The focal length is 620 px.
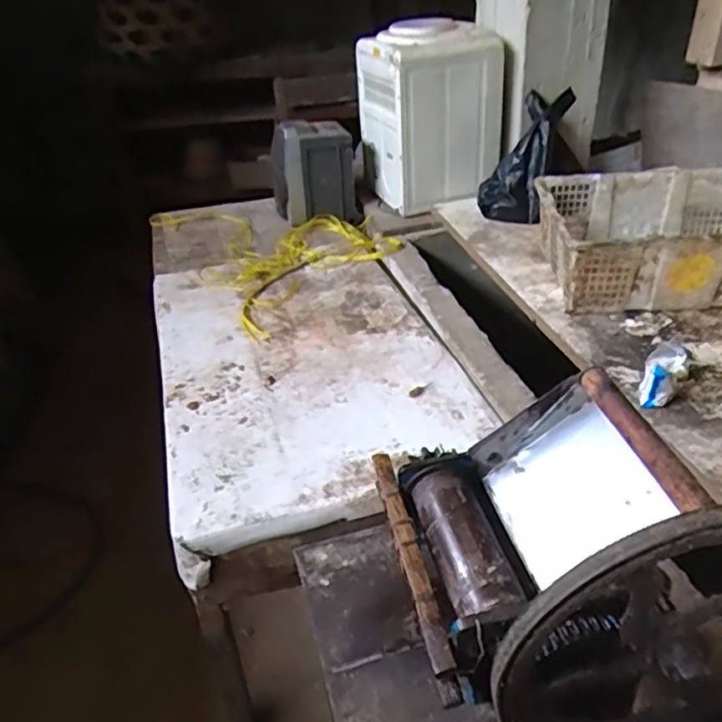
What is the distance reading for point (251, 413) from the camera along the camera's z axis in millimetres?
1070

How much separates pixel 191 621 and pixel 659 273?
1.16 m

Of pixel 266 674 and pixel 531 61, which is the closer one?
pixel 266 674

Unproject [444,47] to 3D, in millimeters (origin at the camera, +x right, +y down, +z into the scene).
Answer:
(200, -754, 1481)

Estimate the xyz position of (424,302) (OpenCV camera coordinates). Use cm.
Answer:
(14.0, -13.1, 137.2)

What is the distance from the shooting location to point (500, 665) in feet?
1.35

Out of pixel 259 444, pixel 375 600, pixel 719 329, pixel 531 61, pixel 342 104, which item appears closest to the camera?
pixel 375 600

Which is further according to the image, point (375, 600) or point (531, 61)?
point (531, 61)

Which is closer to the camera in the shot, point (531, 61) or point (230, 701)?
point (230, 701)

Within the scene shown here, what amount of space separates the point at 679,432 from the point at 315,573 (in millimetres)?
579

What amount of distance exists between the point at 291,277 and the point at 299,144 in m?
0.42

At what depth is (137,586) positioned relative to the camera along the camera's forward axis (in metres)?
1.35

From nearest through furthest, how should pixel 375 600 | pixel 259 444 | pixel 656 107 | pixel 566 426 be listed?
1. pixel 566 426
2. pixel 375 600
3. pixel 259 444
4. pixel 656 107

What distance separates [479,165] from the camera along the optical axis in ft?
5.46

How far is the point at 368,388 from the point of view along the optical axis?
1.12 m

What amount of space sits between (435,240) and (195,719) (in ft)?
4.14

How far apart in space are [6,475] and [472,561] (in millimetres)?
1685

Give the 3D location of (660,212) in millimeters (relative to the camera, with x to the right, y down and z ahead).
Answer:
(676, -335, 1391)

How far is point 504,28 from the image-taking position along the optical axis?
1.58m

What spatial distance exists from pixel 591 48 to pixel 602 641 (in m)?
1.60

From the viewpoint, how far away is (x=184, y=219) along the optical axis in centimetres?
188.1

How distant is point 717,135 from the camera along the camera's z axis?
1696mm

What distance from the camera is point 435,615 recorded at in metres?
0.47
